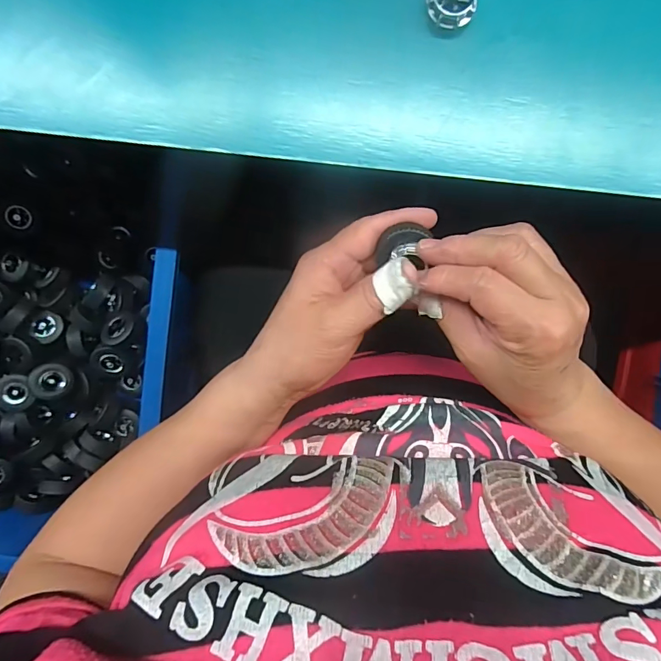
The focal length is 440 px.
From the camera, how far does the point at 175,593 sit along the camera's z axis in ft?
0.610

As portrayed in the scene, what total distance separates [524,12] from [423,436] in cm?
24.0

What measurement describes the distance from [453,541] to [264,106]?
230 millimetres

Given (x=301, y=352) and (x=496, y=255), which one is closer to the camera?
(x=496, y=255)

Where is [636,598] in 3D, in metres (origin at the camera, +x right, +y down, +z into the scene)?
(0.121, 0.106, 0.167)

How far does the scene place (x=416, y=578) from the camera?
0.179 meters

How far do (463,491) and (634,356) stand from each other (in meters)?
0.481

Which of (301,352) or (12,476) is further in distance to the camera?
(12,476)

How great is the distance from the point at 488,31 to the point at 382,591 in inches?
10.67

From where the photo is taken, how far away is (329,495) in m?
0.213

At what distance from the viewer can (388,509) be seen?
20.4 cm

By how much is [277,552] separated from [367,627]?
0.152 feet

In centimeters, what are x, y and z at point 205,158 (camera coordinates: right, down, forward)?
(-10.7, -15.1, 38.9)

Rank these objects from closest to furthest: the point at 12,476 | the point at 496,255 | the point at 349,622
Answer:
the point at 349,622, the point at 496,255, the point at 12,476

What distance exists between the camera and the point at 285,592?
0.174 metres

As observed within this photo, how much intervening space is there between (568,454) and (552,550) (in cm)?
6.9

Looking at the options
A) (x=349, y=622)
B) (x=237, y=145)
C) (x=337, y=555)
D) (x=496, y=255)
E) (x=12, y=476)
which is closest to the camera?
(x=349, y=622)

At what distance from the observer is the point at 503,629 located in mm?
159

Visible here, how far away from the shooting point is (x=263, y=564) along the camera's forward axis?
189 millimetres

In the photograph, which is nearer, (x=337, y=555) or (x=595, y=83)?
(x=337, y=555)

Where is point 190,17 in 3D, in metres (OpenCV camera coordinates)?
(-0.072, -0.165, 0.232)

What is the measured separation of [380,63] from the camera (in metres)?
0.226

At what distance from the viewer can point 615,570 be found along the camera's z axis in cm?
17.2
